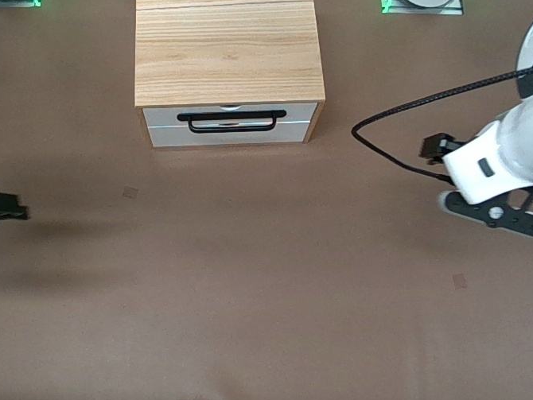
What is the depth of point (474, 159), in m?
0.569
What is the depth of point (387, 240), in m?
1.075
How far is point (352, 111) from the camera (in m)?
1.174
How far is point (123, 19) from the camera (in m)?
1.253
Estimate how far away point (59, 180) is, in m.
1.116
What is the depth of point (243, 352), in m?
1.002
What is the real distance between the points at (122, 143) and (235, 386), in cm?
55.5
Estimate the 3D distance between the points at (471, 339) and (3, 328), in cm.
91.3
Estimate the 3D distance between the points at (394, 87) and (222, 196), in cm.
47.5
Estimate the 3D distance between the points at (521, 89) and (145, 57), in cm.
64.0
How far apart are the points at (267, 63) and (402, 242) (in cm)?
46.9
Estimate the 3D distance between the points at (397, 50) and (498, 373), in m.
0.720
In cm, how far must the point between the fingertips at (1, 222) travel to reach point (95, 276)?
28.9
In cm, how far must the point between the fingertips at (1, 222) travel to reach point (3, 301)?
30.4
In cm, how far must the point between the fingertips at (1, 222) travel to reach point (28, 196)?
31.0
